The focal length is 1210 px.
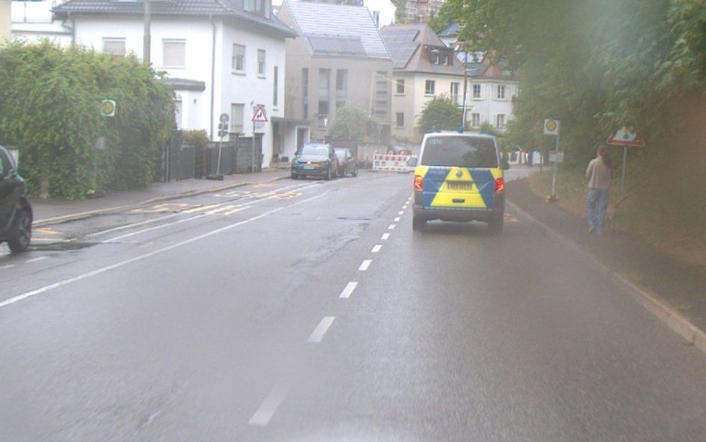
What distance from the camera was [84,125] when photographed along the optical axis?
103 ft

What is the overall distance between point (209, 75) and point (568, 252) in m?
42.8

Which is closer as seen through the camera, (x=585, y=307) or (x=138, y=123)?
(x=585, y=307)

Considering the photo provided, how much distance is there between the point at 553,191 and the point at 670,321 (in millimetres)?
29953

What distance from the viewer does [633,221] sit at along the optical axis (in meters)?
23.5

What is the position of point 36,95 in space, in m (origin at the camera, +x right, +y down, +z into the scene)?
(-7.92, -3.02, 31.02)

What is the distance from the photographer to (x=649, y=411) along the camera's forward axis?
7377 mm

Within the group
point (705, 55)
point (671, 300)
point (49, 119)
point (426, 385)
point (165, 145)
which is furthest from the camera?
point (165, 145)

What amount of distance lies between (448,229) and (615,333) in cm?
1463

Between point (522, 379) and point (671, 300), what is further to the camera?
point (671, 300)

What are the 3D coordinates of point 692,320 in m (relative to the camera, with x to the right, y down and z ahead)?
(2.99, 0.84, 10.47)

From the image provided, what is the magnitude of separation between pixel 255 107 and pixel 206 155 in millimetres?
8255

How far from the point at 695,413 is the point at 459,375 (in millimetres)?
1887

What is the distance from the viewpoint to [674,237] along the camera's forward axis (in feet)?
62.4

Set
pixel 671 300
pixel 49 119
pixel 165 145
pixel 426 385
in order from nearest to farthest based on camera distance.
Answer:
pixel 426 385 < pixel 671 300 < pixel 49 119 < pixel 165 145

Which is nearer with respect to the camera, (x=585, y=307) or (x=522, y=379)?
(x=522, y=379)

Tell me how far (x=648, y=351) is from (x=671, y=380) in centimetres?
119

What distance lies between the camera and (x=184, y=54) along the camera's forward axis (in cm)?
6084

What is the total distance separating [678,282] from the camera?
1373cm

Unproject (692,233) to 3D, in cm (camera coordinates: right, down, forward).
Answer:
(532, 20, 1863)

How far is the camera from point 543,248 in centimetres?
2035

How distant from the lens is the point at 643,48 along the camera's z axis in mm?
15976

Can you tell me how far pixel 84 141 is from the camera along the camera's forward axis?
3175 cm
